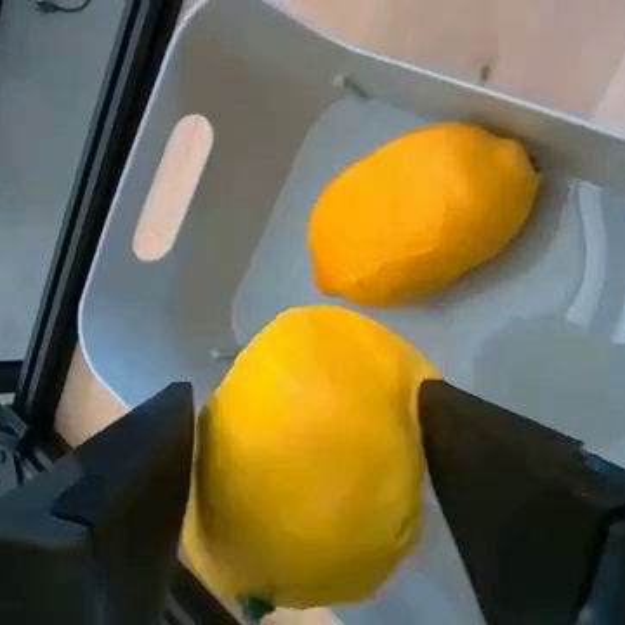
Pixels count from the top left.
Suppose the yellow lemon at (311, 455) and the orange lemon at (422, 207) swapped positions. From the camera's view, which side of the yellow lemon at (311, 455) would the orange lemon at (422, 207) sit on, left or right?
left
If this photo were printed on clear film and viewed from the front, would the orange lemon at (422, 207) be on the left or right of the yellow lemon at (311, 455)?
right
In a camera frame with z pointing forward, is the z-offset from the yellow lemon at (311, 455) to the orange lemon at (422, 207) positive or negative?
positive
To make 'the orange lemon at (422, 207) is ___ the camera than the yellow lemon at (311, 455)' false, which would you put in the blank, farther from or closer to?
closer to
